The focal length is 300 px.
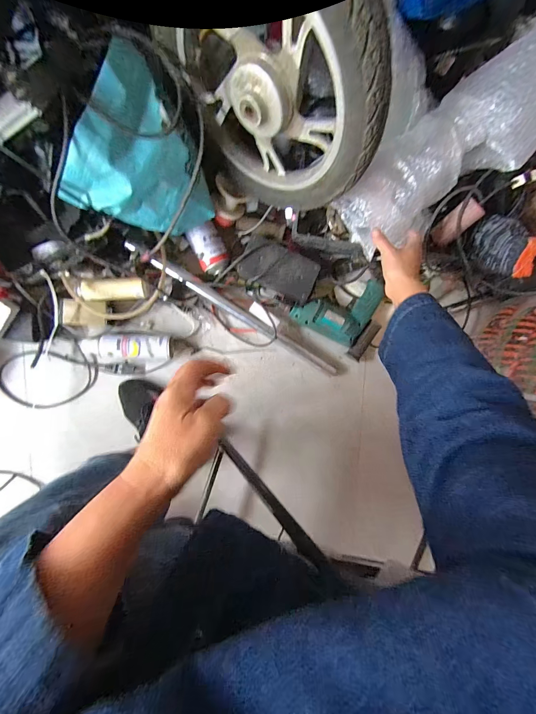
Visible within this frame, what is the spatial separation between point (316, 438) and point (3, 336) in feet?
2.416

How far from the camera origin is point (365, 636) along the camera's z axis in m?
0.121

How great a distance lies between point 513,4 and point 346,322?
1.825 feet

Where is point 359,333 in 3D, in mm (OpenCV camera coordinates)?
(215, -56, 694)

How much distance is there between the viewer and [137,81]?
1.374ft

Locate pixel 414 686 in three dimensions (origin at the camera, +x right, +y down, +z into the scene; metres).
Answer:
(0.053, 0.120, 0.107)

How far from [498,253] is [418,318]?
15.26 inches

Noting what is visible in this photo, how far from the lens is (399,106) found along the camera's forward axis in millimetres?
500

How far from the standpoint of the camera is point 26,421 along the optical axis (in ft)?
2.246

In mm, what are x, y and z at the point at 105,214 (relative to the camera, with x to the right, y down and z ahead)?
(-278, -243, 505)

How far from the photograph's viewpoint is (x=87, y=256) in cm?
52.3

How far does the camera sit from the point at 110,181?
1.454ft

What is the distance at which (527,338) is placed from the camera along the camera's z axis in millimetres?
596

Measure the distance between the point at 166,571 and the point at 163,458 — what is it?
12.1 cm

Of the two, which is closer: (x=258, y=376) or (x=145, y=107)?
(x=145, y=107)

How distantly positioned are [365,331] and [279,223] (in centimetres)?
31.2

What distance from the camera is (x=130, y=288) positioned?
0.616 metres

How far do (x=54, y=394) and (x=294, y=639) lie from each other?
737mm

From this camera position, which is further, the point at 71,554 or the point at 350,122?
the point at 350,122

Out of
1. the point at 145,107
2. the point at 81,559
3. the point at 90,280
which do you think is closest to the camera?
the point at 81,559

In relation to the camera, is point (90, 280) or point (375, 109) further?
point (90, 280)

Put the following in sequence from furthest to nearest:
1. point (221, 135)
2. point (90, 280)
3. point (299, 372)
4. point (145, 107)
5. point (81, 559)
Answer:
point (299, 372) > point (90, 280) > point (221, 135) > point (145, 107) > point (81, 559)

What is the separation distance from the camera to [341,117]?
37.3 cm
